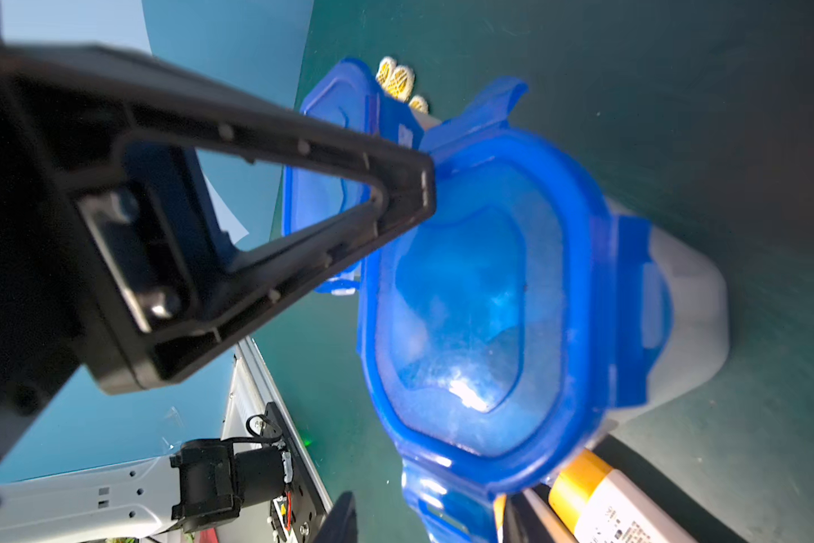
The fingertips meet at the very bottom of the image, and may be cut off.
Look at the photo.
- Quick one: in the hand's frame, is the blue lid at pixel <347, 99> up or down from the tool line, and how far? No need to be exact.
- 9 cm up.
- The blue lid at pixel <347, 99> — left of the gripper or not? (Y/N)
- Y
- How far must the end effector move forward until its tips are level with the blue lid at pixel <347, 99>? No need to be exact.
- Approximately 10 cm.
